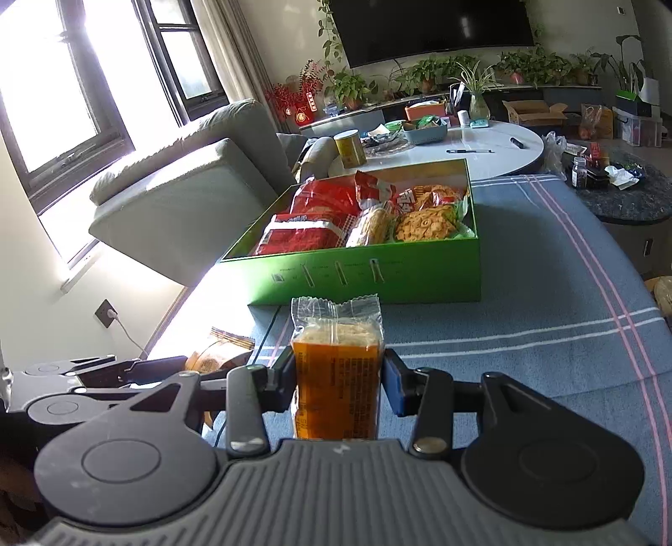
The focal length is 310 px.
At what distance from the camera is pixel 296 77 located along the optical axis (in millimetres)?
2171

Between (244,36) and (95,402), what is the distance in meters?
2.774

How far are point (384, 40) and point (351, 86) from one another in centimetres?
50.0

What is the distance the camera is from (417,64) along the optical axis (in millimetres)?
1929

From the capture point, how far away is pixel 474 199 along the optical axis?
40.9cm

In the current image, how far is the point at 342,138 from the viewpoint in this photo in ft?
3.077

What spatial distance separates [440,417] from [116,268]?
53.68 inches

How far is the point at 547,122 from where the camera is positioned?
5.266 ft

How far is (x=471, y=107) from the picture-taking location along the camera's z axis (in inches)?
40.58

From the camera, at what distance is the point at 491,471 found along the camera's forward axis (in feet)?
0.146

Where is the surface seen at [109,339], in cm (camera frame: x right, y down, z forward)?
(-88.6, 23.2, 95.2)

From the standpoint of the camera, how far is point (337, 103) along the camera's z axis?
2.196 m

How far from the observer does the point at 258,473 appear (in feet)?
0.154

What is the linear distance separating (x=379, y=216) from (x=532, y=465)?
0.964 feet

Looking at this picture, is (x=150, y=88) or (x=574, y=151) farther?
(x=150, y=88)

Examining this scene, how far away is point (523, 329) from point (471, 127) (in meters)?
1.087

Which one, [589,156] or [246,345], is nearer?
[246,345]

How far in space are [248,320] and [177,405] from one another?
11.36 inches

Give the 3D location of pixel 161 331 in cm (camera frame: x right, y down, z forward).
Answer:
(-79.4, 23.5, 122.4)

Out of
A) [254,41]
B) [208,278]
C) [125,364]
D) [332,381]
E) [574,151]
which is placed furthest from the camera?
[254,41]

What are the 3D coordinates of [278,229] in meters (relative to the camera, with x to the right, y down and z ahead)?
(-0.069, -0.056, 0.350)

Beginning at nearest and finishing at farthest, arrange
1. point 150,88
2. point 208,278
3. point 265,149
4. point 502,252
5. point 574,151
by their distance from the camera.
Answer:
1. point 502,252
2. point 208,278
3. point 265,149
4. point 574,151
5. point 150,88

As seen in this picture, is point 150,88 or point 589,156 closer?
point 589,156
